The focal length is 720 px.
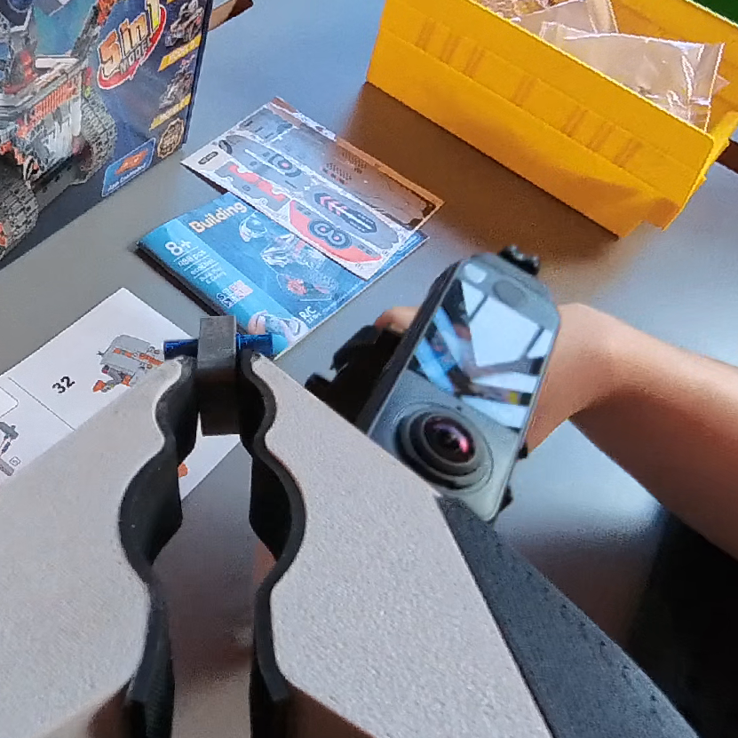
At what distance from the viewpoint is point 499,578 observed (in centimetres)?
8.6

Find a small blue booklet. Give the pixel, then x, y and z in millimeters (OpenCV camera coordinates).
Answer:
[229, 262], at (-99, -69, 479)

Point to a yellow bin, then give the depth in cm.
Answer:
[543, 91], 61.3 cm

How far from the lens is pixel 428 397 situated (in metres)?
0.206

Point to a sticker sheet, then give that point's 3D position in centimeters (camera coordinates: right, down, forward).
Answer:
(322, 175), at (-4.4, -14.7, 57.5)

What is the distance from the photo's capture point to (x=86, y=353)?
39.8cm

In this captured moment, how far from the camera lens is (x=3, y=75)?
0.325 m

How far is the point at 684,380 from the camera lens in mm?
373

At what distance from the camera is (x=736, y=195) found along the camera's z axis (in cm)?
76.3

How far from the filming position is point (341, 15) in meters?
0.747

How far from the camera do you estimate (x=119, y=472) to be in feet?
0.310
